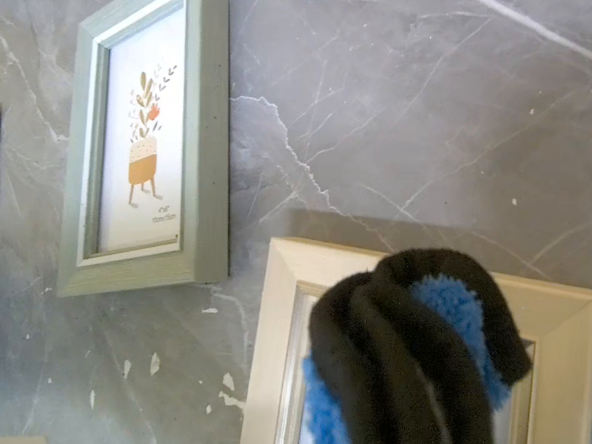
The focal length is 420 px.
- Give me the range from the camera to the point at column 189, row 296.
A) 56.1 cm
B) 13.7 cm
C) 27.7 cm
- C
- Give me the range from the camera to the point at column 380, row 395.
A) 1.1 cm
B) 2.0 cm
C) 6.9 cm
D) 3.7 cm
- C
- Give me the range from the camera to the point at column 16, row 136.
A) 44.8 cm
B) 83.6 cm
- A
- Give me the range from the camera to the point at column 357, row 399.
A) 6.9 cm
B) 13.7 cm
- A
- Give me the range from the camera to the point at column 124, row 240.
A) 30.9 cm
B) 4.4 cm
C) 8.4 cm
D) 16.1 cm
- A
- Give me the range from the camera to the point at column 181, row 391.
A) 6.3 cm
B) 27.5 cm
C) 57.5 cm
D) 13.1 cm
- B
- How far off is the point at column 181, row 391 from the point at column 124, row 240?
A) 6.4 cm
B) 10.0 cm
- B
